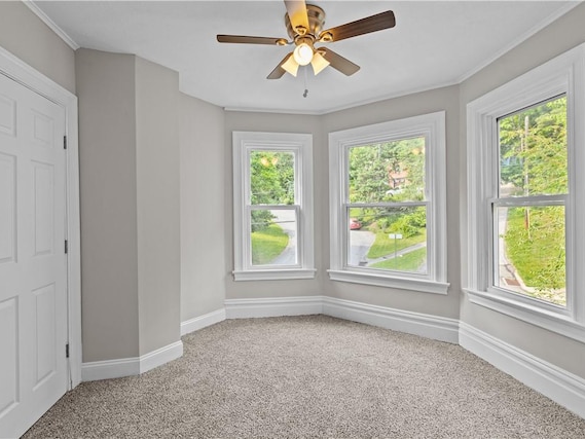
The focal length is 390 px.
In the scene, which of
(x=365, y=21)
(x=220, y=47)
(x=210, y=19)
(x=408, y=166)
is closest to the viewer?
(x=365, y=21)

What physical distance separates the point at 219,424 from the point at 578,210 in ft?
8.04

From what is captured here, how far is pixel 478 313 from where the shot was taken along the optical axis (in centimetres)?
333

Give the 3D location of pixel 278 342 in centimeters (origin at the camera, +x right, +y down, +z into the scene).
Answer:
(-14, 115, 361)

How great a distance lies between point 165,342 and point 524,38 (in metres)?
3.51

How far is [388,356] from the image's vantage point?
3.28 meters

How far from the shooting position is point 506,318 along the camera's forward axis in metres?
2.97

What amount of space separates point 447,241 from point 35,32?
3.59 m

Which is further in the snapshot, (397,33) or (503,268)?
(503,268)

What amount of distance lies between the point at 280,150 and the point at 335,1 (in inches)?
94.4

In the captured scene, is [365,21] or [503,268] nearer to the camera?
[365,21]

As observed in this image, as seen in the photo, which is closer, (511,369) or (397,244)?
(511,369)

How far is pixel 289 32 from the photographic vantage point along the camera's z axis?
92.3 inches

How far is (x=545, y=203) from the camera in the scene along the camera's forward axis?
2.67m

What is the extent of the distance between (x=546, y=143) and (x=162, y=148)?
2.84 metres

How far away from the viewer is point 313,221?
4.60m

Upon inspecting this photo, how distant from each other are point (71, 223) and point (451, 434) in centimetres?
272

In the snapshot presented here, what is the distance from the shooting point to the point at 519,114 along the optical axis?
296cm

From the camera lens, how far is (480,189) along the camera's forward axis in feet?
10.8

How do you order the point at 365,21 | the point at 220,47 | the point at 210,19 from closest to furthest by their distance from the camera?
the point at 365,21
the point at 210,19
the point at 220,47

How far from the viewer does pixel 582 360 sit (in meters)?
2.32

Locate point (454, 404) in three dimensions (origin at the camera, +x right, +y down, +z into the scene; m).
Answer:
(1.02, 1.17, 2.45)

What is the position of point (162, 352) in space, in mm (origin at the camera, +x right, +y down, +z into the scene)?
(-1045, 1068, 3093)
